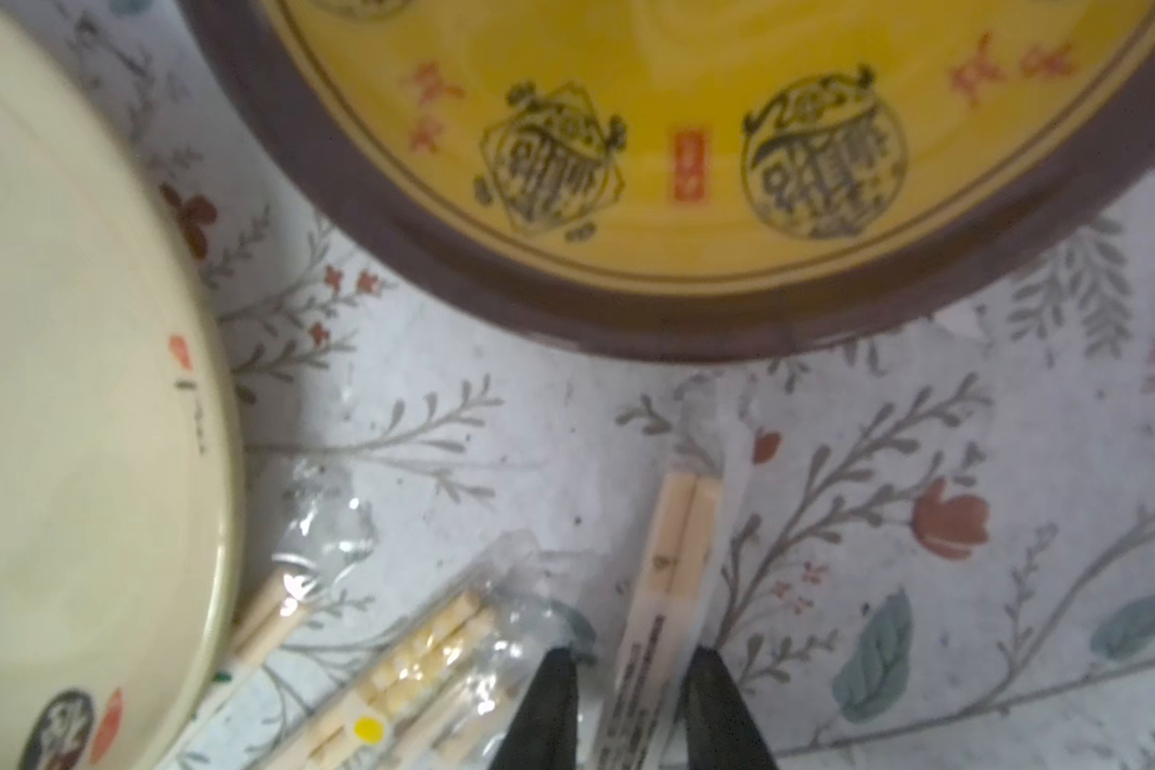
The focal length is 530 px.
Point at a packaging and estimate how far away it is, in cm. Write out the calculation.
Position in the image: (709, 466)
Edge pixels: (629, 613), (700, 633)
Apparent size = √((700 - 629)² + (633 - 613)²) = 74 px
True size ≈ 1.3 cm
Distance from the camera = focal length × true size / apparent size = 530 × 1.3 / 74 = 9.3 cm
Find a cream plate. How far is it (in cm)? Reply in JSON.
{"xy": [56, 440], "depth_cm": 10.4}
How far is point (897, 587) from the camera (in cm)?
9.1
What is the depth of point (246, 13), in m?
0.075
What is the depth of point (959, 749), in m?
0.093
